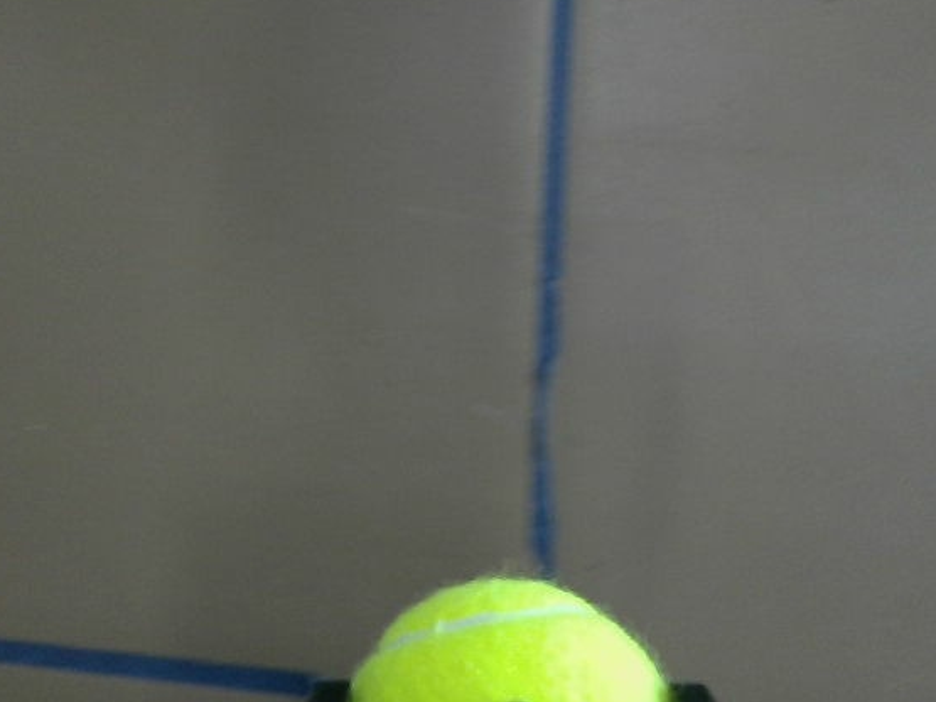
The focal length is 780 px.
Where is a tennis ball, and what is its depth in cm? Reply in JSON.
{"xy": [493, 640], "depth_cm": 15.3}
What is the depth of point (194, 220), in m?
0.360
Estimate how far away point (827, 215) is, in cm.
34.4
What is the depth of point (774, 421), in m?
0.328
